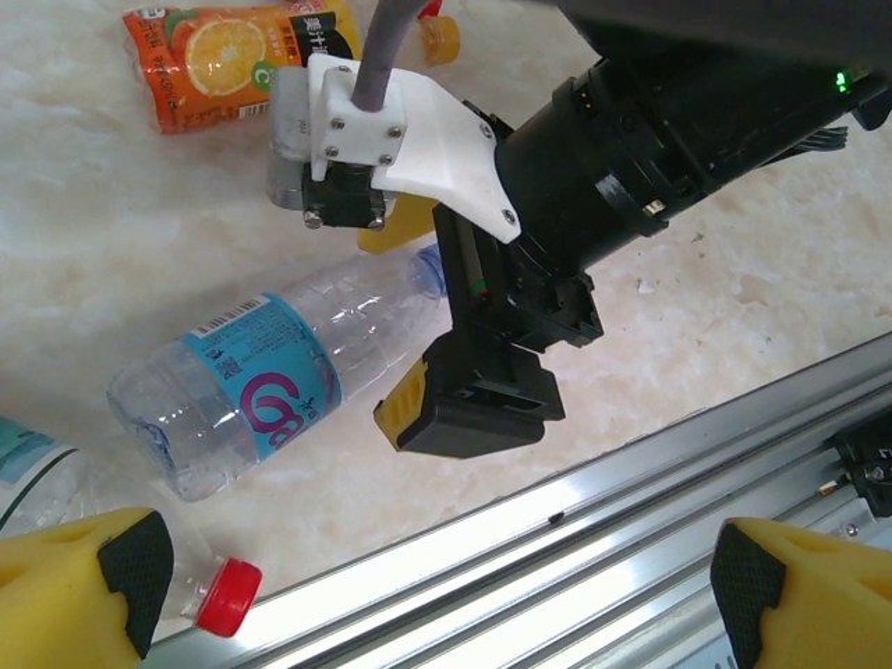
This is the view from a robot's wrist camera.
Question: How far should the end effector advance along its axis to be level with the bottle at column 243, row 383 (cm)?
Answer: 13.4 centimeters

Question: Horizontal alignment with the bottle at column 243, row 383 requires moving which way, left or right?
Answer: Left

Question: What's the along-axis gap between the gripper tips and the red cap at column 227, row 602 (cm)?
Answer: 9.4 centimeters

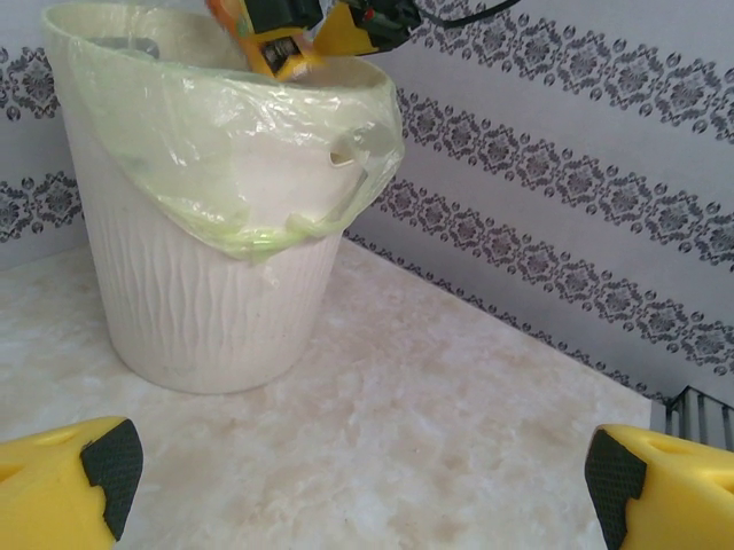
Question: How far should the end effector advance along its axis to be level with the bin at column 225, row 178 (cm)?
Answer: 21.6 centimeters

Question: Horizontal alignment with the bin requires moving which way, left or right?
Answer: Left

